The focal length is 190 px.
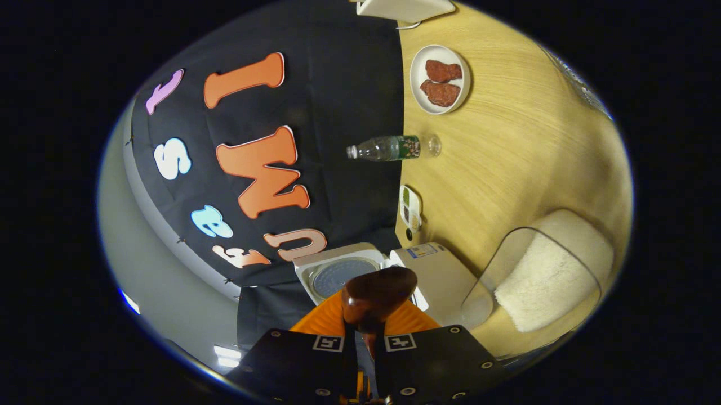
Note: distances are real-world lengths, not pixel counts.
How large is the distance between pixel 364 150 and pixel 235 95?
50.0 cm

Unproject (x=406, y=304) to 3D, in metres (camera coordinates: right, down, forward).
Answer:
(0.031, 0.075, 0.104)

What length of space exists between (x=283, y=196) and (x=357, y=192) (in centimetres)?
31.2

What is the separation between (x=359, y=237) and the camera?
0.978 m

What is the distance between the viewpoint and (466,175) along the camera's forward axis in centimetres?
32.7

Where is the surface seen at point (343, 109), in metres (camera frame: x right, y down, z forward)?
(-0.059, -0.358, 0.509)

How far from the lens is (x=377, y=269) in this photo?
0.463 m

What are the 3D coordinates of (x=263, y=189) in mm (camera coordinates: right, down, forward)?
(-381, -77, 629)

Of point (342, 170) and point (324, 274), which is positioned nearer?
point (324, 274)

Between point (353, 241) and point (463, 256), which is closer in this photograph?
point (463, 256)

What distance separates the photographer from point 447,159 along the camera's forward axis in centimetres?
38.0

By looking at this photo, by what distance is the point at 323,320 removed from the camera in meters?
0.084

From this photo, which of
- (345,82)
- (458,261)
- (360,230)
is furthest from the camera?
(360,230)

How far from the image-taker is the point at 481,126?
0.235m

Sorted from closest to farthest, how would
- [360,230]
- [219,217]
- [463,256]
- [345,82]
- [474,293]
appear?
[474,293], [463,256], [345,82], [219,217], [360,230]

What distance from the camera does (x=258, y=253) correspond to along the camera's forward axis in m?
0.856

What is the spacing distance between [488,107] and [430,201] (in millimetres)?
369

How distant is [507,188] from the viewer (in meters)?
0.222

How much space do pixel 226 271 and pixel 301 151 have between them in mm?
1040

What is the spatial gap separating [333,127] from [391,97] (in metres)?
0.235

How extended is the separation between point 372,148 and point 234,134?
48.7cm

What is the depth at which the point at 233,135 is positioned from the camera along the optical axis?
0.459 meters

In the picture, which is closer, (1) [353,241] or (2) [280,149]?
(2) [280,149]
